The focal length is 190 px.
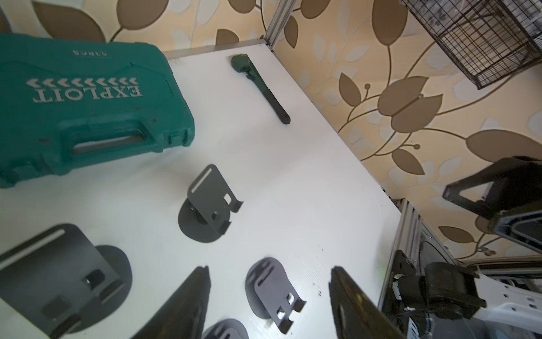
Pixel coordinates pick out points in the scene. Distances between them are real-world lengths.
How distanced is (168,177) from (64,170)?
0.403 ft

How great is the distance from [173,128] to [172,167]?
6.8cm

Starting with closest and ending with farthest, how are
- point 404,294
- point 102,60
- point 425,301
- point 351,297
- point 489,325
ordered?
point 351,297
point 102,60
point 425,301
point 404,294
point 489,325

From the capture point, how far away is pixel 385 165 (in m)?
0.675

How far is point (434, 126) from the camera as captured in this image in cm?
54.2

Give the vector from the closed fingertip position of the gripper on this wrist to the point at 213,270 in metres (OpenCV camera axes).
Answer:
(-0.092, 0.102, 0.207)

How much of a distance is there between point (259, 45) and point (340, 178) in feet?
1.585

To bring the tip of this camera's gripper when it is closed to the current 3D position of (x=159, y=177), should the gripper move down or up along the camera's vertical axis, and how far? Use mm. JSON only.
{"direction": "up", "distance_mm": 37}

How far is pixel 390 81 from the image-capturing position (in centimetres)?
55.8

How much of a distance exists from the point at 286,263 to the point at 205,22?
0.556 meters

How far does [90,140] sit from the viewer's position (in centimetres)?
27.1

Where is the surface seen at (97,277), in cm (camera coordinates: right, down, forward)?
(-17.6, 10.3, 19.2)

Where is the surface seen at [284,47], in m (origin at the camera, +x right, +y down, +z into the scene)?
(0.052, -0.425, 0.705)

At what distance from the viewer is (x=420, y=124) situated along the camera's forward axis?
0.560 meters

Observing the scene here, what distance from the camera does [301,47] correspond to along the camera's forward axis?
670mm

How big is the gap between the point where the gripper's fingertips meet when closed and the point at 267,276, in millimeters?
256

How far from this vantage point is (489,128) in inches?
18.75

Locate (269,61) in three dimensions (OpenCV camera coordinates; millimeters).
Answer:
(-5, -328, 617)

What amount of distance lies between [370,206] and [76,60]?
0.691m

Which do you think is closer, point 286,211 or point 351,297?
point 351,297

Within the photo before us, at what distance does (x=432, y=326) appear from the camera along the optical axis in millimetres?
468

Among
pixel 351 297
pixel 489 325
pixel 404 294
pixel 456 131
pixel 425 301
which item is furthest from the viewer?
pixel 489 325

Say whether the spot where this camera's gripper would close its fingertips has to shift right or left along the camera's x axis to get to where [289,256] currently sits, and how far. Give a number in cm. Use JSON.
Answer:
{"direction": "right", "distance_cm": 3.8}

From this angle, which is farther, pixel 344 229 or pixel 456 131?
pixel 456 131

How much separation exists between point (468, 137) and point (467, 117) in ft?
0.173

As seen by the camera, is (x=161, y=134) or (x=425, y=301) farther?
(x=425, y=301)

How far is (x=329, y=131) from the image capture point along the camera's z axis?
24.19 inches
